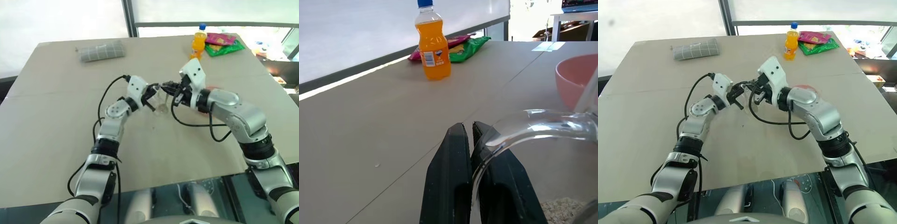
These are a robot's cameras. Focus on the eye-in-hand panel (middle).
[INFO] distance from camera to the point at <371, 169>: 0.207 meters
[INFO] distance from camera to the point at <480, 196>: 0.069 meters
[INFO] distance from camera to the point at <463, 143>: 0.074 meters
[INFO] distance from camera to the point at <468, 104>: 0.301 meters
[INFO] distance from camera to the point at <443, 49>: 0.391 meters
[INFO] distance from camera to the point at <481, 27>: 1.142 meters
